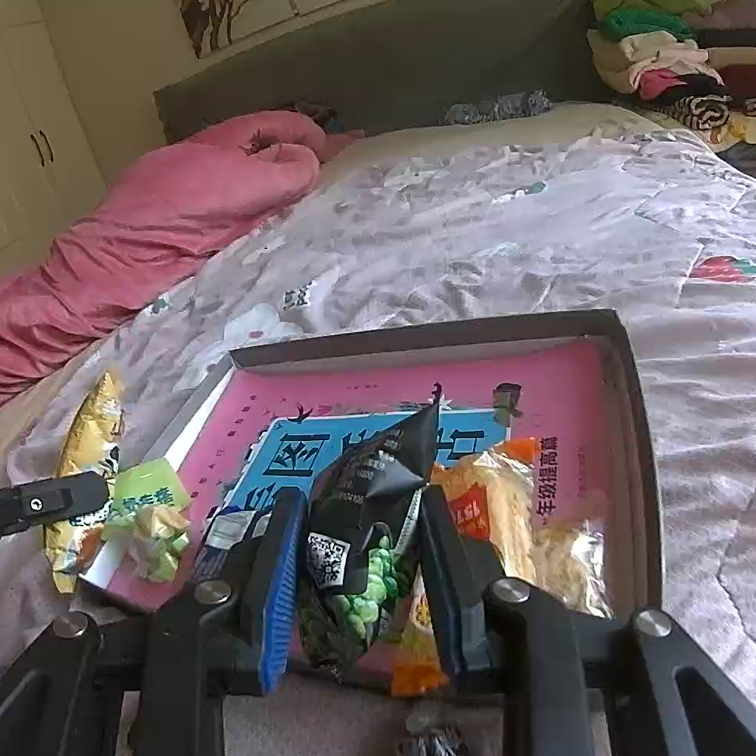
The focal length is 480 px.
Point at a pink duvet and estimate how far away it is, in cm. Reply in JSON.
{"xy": [184, 199], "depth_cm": 75.4}
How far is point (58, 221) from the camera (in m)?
2.233
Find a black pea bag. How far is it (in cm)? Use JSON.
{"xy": [362, 547], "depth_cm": 9.9}
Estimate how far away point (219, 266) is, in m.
0.742
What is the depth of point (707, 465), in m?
0.187
